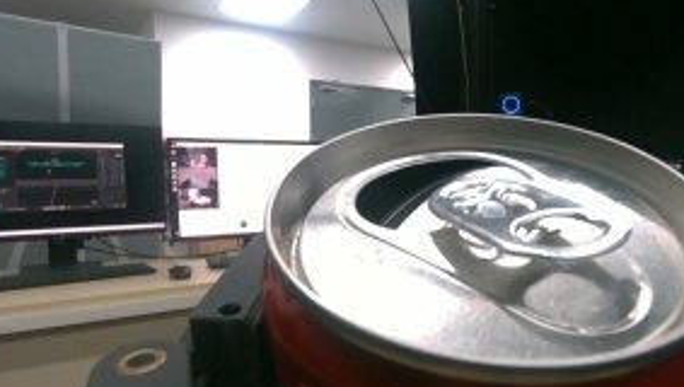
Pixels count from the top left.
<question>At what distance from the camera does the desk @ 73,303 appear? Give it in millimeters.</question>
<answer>Approximately 1422 millimeters.</answer>
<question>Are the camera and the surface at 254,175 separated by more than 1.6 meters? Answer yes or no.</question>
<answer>Yes.</answer>
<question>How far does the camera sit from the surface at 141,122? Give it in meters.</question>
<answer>Approximately 2.275 meters.</answer>
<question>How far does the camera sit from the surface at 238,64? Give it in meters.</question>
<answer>Approximately 4.963 meters.</answer>
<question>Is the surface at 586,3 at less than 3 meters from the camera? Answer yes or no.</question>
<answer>Yes.</answer>
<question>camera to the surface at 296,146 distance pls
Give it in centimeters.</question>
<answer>Approximately 207.8 centimeters.</answer>
